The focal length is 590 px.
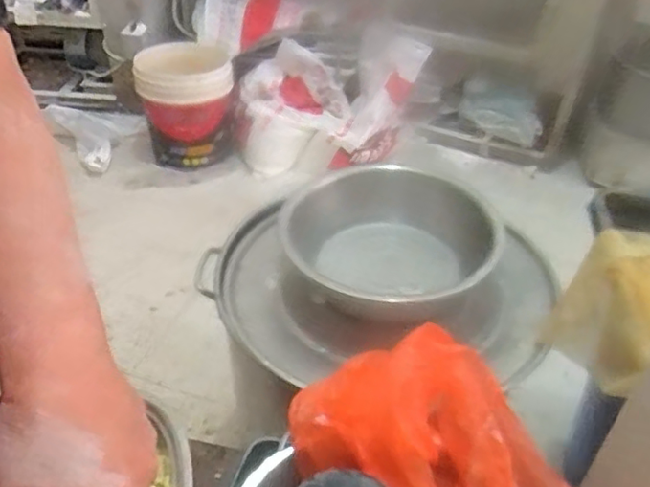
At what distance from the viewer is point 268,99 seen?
1.864 metres

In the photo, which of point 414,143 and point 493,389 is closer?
point 493,389

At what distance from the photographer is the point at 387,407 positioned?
1.793 ft

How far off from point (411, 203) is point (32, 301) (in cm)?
74.5

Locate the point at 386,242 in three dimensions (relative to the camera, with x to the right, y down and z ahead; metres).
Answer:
(0.103, -0.002, 0.976)

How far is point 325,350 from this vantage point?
79.6cm

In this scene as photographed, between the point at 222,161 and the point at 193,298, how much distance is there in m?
0.556

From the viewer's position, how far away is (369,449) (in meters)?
0.541

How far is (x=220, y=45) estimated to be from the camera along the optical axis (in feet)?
6.395

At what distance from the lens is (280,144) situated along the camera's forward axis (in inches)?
72.20

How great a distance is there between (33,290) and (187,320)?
115.6 cm

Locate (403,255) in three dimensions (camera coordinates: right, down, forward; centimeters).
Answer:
(13.1, 2.0, 97.1)

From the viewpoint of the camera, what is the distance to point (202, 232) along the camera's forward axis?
1.680 meters

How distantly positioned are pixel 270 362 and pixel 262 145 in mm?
1180

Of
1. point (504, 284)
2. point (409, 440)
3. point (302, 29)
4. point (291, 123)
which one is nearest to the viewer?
point (409, 440)

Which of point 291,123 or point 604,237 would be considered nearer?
point 604,237

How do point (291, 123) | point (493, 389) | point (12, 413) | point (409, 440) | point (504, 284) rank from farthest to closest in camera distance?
point (291, 123)
point (504, 284)
point (493, 389)
point (409, 440)
point (12, 413)

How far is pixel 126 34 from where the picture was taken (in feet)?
6.125

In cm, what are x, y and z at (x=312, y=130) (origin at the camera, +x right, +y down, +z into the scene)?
(-3.8, -34.8, 179.4)

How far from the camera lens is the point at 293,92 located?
6.265 feet

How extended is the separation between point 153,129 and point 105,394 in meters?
1.540

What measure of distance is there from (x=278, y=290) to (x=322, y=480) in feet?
1.325

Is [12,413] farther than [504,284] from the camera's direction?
No
